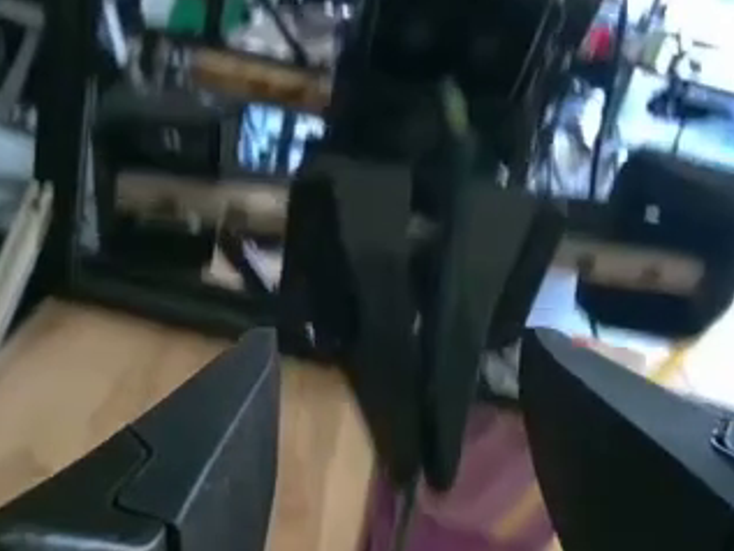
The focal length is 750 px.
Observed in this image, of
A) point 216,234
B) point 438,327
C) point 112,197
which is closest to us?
point 438,327

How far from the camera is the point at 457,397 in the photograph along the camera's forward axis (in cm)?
16.2

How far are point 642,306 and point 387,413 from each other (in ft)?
0.355

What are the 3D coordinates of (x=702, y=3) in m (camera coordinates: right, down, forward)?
(1.871, -1.520, 4.173)

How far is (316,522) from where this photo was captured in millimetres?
500

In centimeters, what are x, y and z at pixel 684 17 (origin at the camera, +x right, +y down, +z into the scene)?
(179.2, -146.2, 423.3)

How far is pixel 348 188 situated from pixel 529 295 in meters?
0.056

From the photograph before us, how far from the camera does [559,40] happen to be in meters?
0.195

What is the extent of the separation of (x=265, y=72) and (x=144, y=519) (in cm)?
163.9

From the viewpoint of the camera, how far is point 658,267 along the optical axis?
215mm

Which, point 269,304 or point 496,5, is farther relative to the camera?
point 269,304

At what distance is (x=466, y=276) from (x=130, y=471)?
12.4cm

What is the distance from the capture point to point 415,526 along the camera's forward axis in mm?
312

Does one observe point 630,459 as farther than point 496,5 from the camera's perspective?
No

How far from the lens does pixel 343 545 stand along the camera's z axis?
488mm

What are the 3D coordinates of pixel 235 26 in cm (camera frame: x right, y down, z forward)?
(-31.6, -59.5, 176.8)

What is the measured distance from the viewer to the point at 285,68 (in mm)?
1682

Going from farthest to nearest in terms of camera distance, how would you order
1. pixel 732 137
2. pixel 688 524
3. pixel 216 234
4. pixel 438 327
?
1. pixel 732 137
2. pixel 216 234
3. pixel 438 327
4. pixel 688 524

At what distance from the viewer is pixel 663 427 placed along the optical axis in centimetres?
7.6

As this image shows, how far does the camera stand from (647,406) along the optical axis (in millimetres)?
81

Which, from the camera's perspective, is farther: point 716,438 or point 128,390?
point 128,390

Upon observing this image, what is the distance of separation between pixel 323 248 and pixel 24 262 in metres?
0.476

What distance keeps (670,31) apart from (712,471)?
185.63 inches
